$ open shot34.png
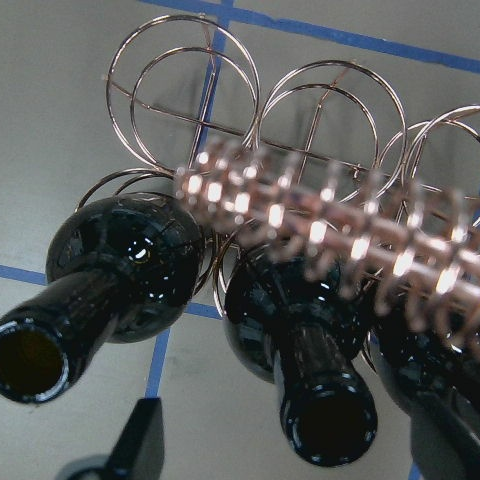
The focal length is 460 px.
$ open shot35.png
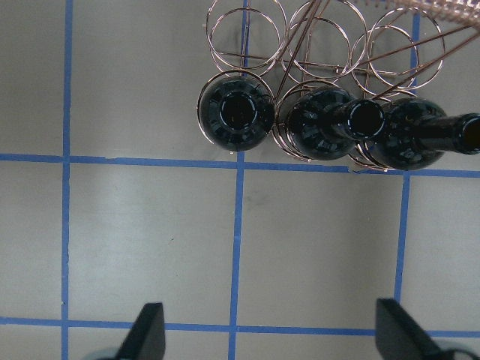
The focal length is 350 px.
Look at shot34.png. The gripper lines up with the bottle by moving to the left.
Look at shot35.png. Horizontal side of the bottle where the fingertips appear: left
